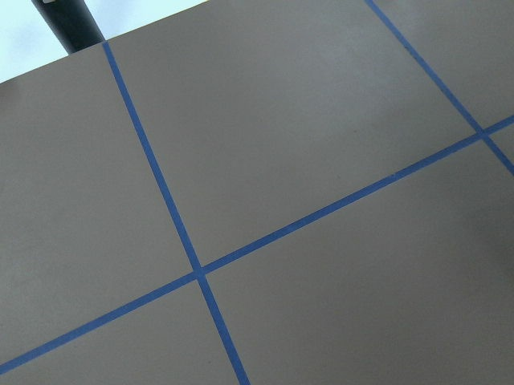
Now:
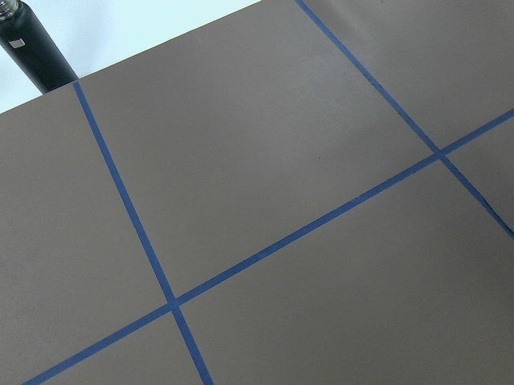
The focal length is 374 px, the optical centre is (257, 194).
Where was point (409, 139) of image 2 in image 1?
[451, 117]
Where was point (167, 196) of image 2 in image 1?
[195, 163]
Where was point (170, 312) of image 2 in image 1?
[196, 280]
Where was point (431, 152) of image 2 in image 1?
[474, 132]
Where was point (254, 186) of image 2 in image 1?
[285, 157]
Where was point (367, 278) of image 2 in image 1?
[401, 258]
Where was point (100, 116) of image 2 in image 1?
[129, 78]
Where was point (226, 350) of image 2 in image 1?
[252, 322]
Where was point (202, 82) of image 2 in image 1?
[235, 48]
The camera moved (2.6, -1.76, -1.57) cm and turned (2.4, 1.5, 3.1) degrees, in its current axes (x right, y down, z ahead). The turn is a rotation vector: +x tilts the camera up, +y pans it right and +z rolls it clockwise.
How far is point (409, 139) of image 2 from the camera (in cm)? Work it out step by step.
In image 1: (451, 117)
Lens distortion: small
Without the rotation = (451, 117) rotated by (-2.4, -1.5, -3.1) degrees = (433, 124)
Parallax in x = 433 - 409 = 24 px
Pixels from centre = 433 - 257 = 176 px
Depth = (focal length × move right - pixels from centre × move ahead) / parallax = (374 × 2.6 - 176 × (-1.57)) / 24 = (972.4 - (-276.32)) / 24 = 1248.72 / 24 = 52.0 cm
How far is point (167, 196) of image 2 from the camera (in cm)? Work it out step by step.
In image 1: (195, 163)
Lens distortion: small
Without the rotation = (195, 163) rotated by (-2.4, -1.5, -3.1) degrees = (184, 182)
Parallax in x = 184 - 167 = 17 px
Pixels from centre = 184 - 257 = -73 px
Depth = (focal length × move right - pixels from centre × move ahead) / parallax = (374 × 2.6 - (-73) × (-1.57)) / 17 = (972.4 - 114.61) / 17 = 857.79 / 17 = 50.5 cm
